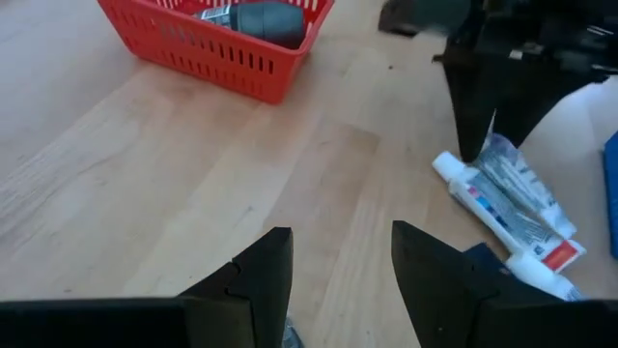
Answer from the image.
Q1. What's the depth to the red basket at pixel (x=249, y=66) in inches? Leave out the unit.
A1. 8.5

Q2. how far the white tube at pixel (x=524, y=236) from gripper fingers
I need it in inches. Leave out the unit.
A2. 5.7

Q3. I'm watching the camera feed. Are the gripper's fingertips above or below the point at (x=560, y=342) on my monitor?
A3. above

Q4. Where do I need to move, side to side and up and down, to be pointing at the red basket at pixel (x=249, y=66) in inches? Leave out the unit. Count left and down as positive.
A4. (2.1, -2.1)

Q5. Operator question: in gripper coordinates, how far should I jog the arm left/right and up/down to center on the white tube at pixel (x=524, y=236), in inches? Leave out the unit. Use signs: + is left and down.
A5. (-4.7, 1.7)

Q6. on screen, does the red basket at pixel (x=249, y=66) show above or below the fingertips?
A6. above

